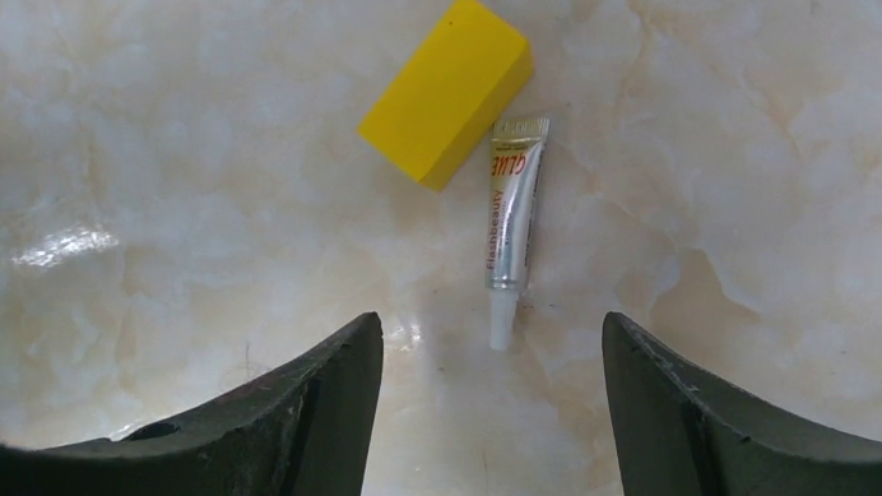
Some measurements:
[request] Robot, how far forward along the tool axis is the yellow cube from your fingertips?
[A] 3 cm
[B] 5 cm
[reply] B
